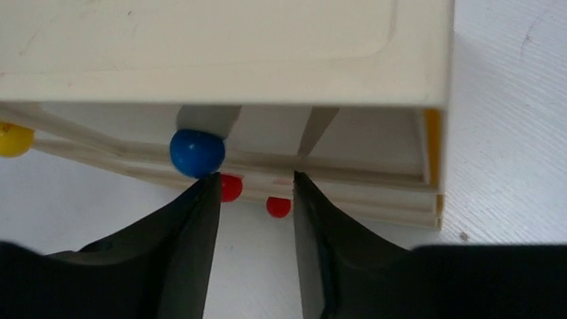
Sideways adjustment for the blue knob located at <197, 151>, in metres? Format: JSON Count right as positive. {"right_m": -0.018}
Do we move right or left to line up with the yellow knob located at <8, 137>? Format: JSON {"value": "left"}
